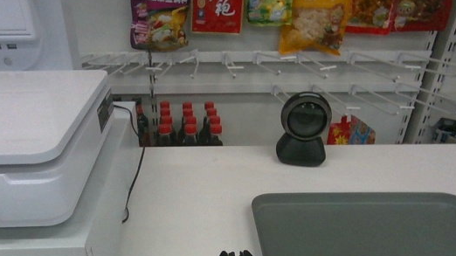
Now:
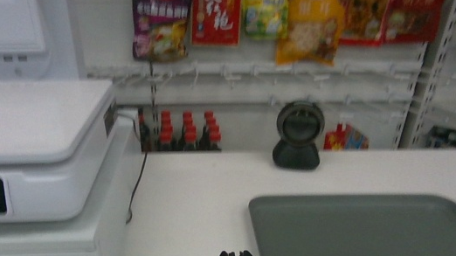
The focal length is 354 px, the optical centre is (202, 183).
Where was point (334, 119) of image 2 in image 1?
[339, 110]
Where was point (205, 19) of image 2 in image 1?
[206, 5]
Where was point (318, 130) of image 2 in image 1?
[325, 124]
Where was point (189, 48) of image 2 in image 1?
[189, 35]
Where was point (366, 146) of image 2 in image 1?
[372, 139]
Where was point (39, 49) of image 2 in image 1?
[29, 36]
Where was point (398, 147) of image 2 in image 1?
[404, 139]
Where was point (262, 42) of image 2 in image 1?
[265, 29]
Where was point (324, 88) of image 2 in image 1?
[329, 78]
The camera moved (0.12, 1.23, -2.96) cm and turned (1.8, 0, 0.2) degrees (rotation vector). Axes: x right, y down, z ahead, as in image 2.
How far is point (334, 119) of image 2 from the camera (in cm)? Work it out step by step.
In image 1: (339, 110)
Lens distortion: small
With the camera's turn undone = (339, 110) rotated by (-1.8, 0, -0.2) degrees = (338, 121)
Parallax in x = 338 - 334 = 4 px, too small to triangulate
Estimated depth ≈ 122.8 cm
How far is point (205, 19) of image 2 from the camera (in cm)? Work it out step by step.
In image 1: (206, 5)
Lens distortion: small
With the camera's turn undone = (206, 5) rotated by (-1.8, 0, -0.2) degrees = (205, 19)
Parallax in x = 205 - 205 = 0 px, too small to triangulate
Estimated depth ≈ 102.9 cm
